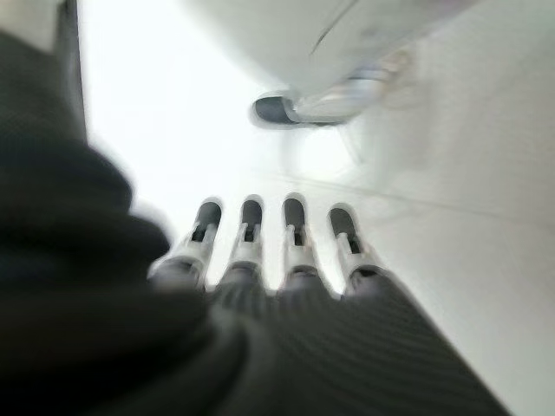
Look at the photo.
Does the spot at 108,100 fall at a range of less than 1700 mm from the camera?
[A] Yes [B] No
[A]
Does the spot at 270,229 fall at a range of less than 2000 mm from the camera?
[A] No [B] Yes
[B]
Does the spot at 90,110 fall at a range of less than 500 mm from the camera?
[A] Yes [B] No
[B]
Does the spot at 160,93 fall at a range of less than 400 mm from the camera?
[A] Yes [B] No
[B]
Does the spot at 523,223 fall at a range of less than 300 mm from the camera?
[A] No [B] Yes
[A]
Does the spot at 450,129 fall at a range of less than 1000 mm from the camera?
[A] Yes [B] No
[A]
